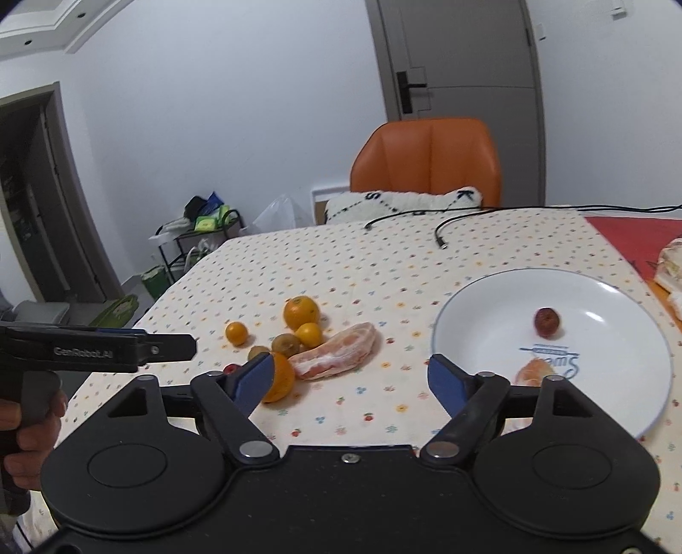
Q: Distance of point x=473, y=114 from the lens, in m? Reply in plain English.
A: In camera coordinates, point x=473, y=114 has a depth of 1.4 m.
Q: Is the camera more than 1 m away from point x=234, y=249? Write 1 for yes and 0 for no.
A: 0
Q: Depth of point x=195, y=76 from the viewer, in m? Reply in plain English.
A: The scene depth at point x=195, y=76 is 1.5 m.
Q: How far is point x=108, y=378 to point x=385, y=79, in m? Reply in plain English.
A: Between point x=108, y=378 and point x=385, y=79, the distance is 1.7 m.
